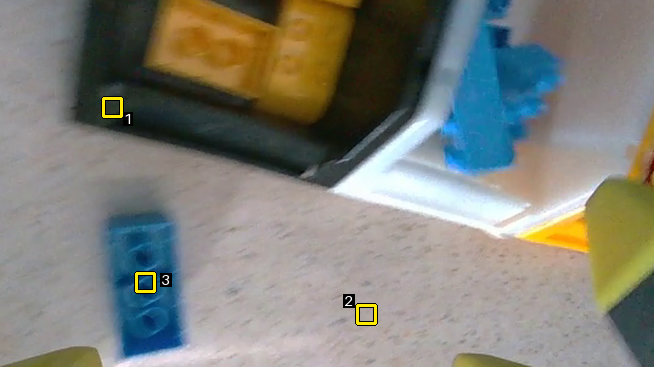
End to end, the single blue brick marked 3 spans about 7 cm.
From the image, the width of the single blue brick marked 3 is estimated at 3 cm.
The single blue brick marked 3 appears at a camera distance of 22 cm.
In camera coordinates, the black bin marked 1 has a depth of 18 cm.
